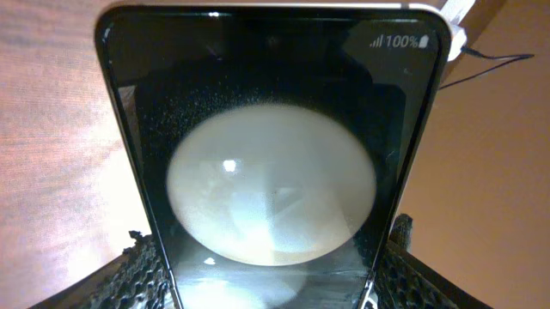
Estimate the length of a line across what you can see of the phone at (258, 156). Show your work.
Real span ~ 7.3 cm
Edge pixels: (129, 156), (412, 156)
Span in the image = 412 - 129 = 283 px
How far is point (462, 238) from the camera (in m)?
0.786
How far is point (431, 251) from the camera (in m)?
0.834
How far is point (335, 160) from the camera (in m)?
0.073
